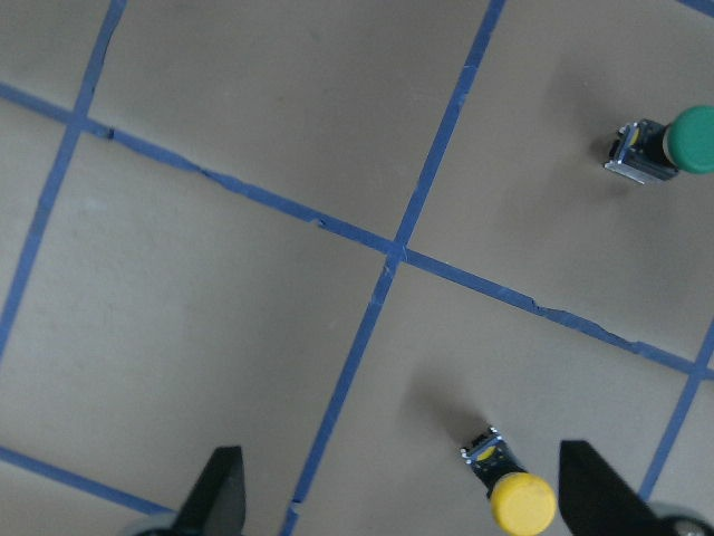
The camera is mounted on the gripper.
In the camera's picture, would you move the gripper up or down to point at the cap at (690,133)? I'd say up.
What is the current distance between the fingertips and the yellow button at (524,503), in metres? It's 0.184 meters.
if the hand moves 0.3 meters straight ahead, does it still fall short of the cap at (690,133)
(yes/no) No.
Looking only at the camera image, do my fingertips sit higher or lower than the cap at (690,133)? In the camera image, the fingertips appear lower than the cap at (690,133).
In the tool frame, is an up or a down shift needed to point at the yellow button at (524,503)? It's down in the gripper's frame.
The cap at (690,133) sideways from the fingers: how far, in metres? I'd say 0.172 meters right.
